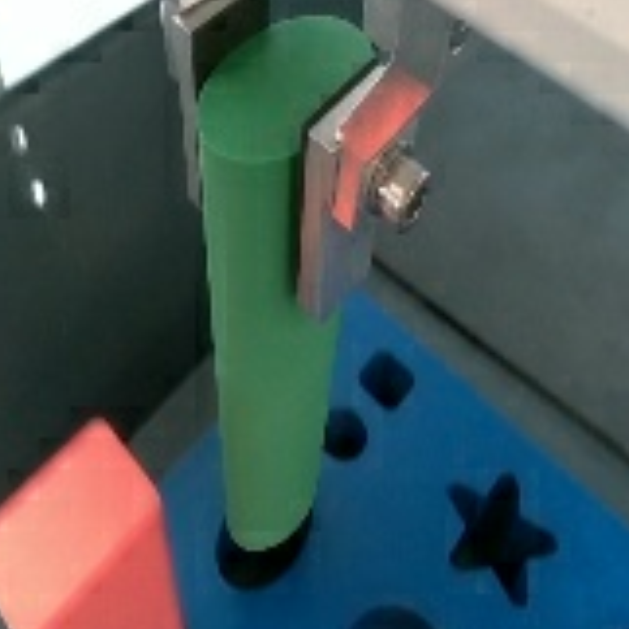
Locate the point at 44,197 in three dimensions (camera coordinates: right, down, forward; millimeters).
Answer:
(-116, -38, 253)

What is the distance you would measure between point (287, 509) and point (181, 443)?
126 mm

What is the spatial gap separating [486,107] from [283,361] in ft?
0.857

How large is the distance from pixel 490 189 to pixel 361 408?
0.148 metres

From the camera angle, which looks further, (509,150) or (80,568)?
(509,150)

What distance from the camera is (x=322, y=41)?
0.139 meters

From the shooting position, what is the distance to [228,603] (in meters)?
0.236

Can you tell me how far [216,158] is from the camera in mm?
122

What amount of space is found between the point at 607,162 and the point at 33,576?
328mm

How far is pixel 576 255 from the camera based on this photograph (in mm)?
355

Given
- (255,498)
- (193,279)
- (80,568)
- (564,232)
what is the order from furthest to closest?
(564,232)
(193,279)
(255,498)
(80,568)

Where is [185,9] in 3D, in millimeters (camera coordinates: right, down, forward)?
(-28, -49, 131)

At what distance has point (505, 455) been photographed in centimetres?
28.2

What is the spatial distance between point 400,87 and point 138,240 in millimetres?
211

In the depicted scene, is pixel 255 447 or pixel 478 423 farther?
pixel 478 423

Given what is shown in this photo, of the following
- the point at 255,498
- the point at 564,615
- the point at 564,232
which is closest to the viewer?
the point at 255,498

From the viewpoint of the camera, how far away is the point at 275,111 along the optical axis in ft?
0.414

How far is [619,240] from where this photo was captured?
34.6 centimetres

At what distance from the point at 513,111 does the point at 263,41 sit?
0.872 ft

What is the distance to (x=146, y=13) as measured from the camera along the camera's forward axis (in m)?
0.270

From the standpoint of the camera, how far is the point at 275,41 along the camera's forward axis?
5.48 inches

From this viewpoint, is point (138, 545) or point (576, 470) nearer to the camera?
point (138, 545)

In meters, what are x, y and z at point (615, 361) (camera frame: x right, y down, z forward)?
(0.161, 0.019, 0.346)
